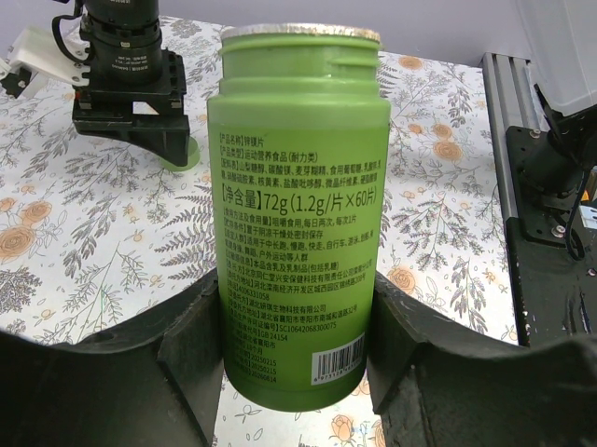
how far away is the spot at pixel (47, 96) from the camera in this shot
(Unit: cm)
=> About 52.0 centimeters from the camera.
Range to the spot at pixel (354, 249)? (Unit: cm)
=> About 9.4 centimeters from the camera.
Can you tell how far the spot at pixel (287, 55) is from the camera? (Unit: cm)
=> Maybe 7.9 centimeters.
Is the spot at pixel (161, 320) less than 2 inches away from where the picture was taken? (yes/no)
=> No
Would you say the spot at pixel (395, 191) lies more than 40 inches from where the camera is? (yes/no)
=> No
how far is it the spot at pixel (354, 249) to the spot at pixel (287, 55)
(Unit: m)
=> Straight line: 0.049 meters.
